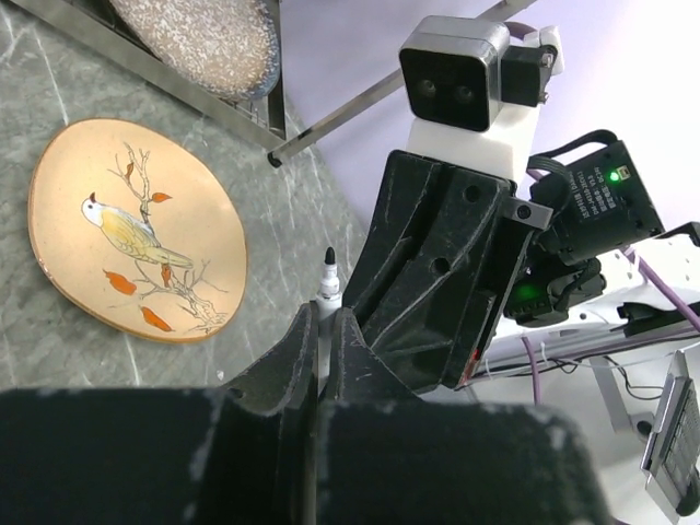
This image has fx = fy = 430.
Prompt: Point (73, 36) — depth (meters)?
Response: 0.372

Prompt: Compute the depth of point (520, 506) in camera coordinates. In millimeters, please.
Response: 29

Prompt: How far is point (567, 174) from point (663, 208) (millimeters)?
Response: 571

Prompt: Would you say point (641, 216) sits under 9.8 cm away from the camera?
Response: no

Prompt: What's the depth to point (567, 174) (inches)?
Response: 9.2

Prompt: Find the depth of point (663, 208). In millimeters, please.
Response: 664

